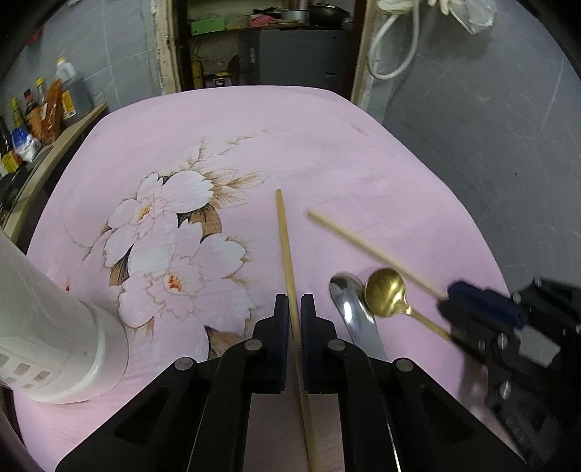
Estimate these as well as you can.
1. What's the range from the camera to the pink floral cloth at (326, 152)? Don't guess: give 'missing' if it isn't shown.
about 20.0 cm
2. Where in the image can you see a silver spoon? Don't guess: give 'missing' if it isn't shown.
(348, 305)
